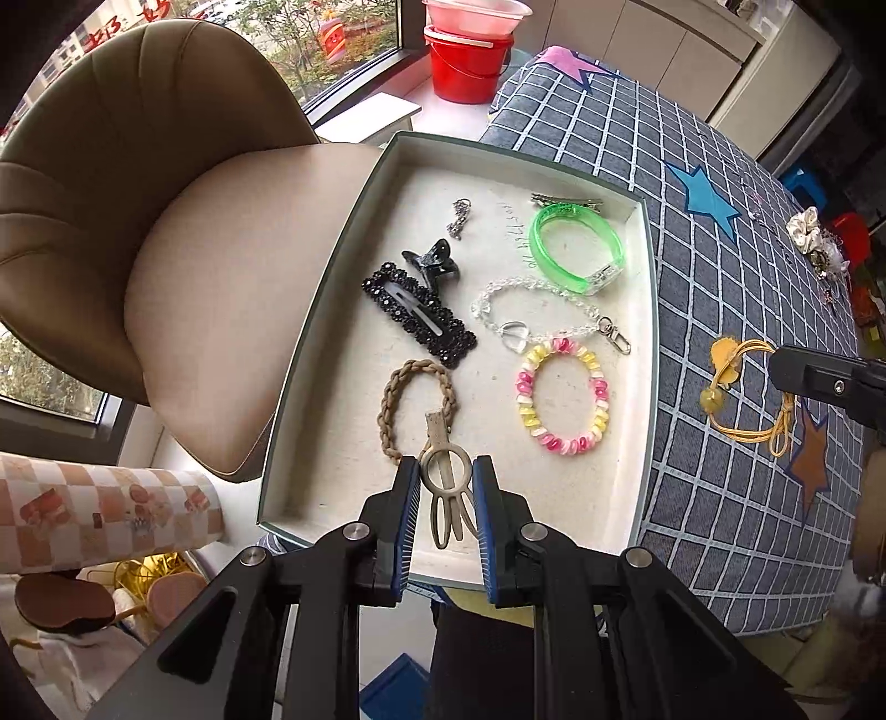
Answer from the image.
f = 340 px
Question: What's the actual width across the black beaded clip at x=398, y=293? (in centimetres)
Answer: Approximately 3.0 centimetres

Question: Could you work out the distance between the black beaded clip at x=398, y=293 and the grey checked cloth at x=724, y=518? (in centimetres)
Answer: Approximately 31.5 centimetres

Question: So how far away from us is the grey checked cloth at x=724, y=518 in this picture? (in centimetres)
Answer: Approximately 19.9 centimetres

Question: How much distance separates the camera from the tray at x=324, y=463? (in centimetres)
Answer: Approximately 19.4 centimetres

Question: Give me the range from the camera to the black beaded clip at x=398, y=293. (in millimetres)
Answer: Approximately 213 millimetres

